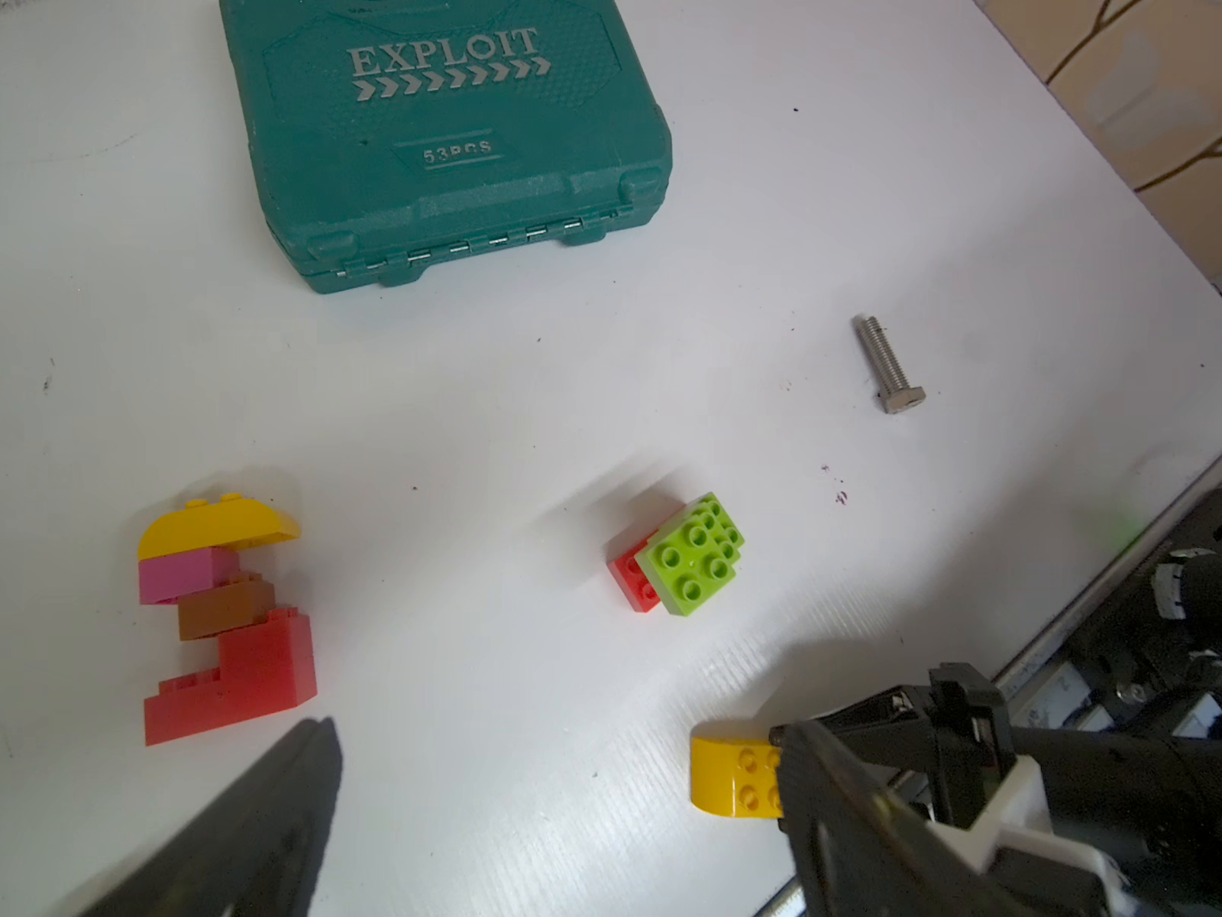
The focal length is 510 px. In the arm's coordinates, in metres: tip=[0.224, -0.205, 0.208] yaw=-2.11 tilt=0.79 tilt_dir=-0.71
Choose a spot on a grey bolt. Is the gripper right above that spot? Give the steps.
Grey bolt: at (900, 396)
Spot straight below the gripper: (500, 671)
Error right in the image ≈ 0.256 m
Error up in the image ≈ 0.158 m
Image right, in the arm's axes = (cos(yaw), sin(yaw)) = (cos(-2.11), sin(-2.11)) = (-0.513, -0.858)
Image up, in the arm's axes = (-sin(yaw), cos(yaw)) = (0.858, -0.513)
Move = error right × image right + error up × image up = 0.256 × (-0.513, -0.858) + 0.158 × (0.858, -0.513) = (0.004, -0.301) m
Target = tip + move = (0.224, -0.205) + (0.004, -0.301) = (0.228, -0.506) m
Distance to move = √(0.004² + (-0.301)²) = 0.301 m
Lined up (within 0.02 m)? 0.301 ≥ 0.02, so no
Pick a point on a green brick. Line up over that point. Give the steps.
Green brick: at (691, 555)
Spot straight below the gripper: (500, 671)
Error right in the image ≈ 0.088 m
Error up in the image ≈ 0.052 m
Image right, in the arm's axes = (cos(yaw), sin(yaw)) = (cos(-2.11), sin(-2.11)) = (-0.513, -0.858)
Image up, in the arm's axes = (-sin(yaw), cos(yaw)) = (0.858, -0.513)
Move = error right × image right + error up × image up = 0.088 × (-0.513, -0.858) + 0.052 × (0.858, -0.513) = (-0.001, -0.102) m
Target = tip + move = (0.224, -0.205) + (-0.001, -0.102) = (0.223, -0.307) m
Distance to move = √((-0.001)² + (-0.102)²) = 0.102 m
Lined up before moving (within 0.02 m)? 0.102 ≥ 0.02, so no
